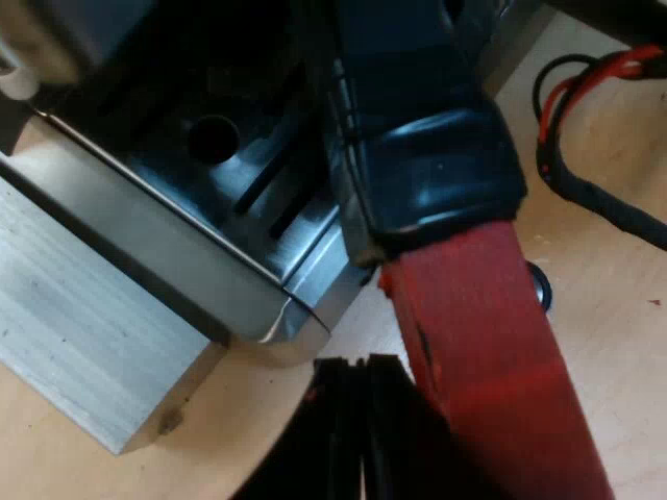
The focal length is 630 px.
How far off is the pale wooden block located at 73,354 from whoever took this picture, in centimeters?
22.5
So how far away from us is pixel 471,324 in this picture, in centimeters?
9.7
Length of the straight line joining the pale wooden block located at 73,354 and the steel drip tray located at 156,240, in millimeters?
50
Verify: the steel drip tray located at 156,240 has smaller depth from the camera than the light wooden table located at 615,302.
yes
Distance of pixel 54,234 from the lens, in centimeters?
23.3
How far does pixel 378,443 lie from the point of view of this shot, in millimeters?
88
